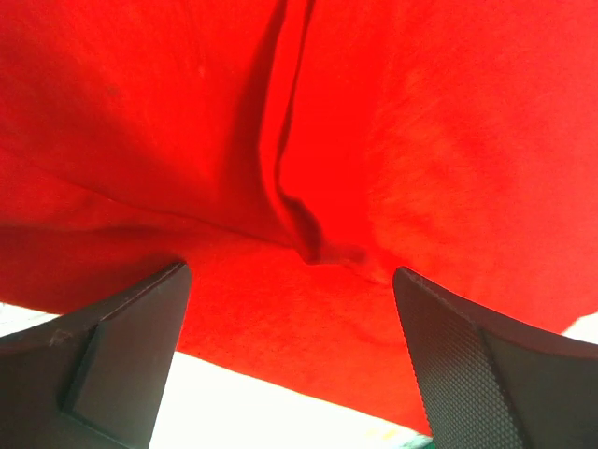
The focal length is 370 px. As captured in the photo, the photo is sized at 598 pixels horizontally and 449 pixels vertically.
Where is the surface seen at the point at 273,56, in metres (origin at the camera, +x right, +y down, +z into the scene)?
(-0.006, -0.056, 0.119)

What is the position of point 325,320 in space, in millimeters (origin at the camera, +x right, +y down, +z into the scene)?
(20, 54, 215)

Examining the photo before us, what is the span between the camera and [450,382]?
0.093m

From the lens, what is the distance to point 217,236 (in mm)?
147

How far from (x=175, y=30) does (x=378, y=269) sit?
0.500ft

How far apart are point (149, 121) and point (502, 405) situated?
116mm

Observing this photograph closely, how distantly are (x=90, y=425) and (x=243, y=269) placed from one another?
9.2 cm

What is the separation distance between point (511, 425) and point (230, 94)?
114 mm

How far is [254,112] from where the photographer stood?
12.7cm

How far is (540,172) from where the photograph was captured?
0.222m

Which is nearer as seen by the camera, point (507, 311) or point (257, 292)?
point (257, 292)

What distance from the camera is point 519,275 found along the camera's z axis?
0.967 feet

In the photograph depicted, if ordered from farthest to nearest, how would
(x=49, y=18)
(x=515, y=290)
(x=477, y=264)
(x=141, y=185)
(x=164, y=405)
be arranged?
(x=515, y=290) → (x=477, y=264) → (x=164, y=405) → (x=141, y=185) → (x=49, y=18)

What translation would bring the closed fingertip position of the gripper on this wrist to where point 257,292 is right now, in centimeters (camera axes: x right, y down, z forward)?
(-1.5, 1.3, 2.7)

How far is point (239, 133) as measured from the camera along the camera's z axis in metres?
0.129

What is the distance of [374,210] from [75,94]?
0.132 m

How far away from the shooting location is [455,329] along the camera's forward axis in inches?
3.55

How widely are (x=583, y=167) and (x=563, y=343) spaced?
228 mm

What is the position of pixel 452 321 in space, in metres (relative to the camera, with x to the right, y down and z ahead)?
(0.041, 0.024, 0.092)

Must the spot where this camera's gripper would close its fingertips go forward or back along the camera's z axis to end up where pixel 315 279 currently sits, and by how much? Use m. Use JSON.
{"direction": "forward", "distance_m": 0.041}

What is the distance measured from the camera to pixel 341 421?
31.2 centimetres

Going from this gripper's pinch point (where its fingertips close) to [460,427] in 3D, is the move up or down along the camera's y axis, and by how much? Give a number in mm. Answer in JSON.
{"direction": "down", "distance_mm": 30}

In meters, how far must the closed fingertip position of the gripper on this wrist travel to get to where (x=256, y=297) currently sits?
0.037

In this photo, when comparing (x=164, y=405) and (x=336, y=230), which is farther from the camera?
(x=164, y=405)

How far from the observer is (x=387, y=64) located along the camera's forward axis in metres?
0.138

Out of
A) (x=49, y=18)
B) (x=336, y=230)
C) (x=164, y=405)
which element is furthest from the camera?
(x=164, y=405)

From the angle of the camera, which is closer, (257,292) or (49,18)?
(49,18)
